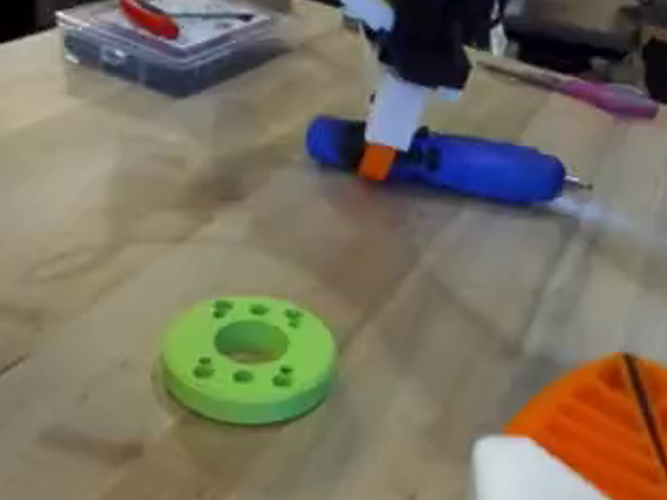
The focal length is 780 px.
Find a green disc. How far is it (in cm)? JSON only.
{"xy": [249, 350], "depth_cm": 42.4}
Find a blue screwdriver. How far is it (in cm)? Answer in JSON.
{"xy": [492, 170], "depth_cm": 61.4}
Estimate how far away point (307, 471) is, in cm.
36.9
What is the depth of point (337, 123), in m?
0.614
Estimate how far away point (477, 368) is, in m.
0.455
